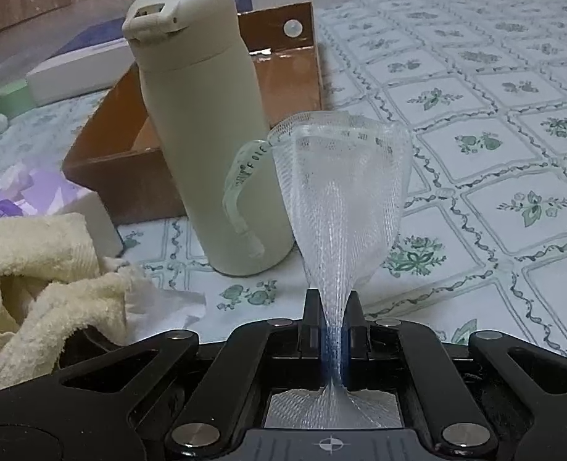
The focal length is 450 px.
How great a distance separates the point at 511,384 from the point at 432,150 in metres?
0.315

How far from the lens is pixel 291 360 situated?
90mm

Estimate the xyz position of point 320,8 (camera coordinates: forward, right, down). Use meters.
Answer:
(0.764, 0.061, -0.400)

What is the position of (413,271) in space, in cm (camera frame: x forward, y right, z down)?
(26.9, 7.8, 2.5)

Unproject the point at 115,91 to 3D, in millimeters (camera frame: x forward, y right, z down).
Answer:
(441, -177, -140)

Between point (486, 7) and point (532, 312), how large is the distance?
1.988ft

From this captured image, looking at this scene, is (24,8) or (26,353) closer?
(26,353)

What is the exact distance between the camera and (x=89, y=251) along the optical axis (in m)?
0.239

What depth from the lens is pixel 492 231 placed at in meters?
0.276

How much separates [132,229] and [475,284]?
0.261 metres

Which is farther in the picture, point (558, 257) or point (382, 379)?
point (558, 257)

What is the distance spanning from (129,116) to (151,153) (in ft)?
0.558

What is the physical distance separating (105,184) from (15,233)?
107 millimetres

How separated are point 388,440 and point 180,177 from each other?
23.6 cm

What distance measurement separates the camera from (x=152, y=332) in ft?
0.714

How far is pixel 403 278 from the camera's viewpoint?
0.268m

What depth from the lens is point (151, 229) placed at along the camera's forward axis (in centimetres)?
35.9

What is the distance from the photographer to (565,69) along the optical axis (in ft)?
1.425

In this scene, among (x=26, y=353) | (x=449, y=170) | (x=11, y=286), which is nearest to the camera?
(x=26, y=353)

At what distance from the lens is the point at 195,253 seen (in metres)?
0.330

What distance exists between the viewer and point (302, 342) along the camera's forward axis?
96 millimetres

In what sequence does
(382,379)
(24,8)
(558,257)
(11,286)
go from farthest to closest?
1. (24,8)
2. (558,257)
3. (11,286)
4. (382,379)

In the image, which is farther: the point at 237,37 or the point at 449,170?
the point at 449,170
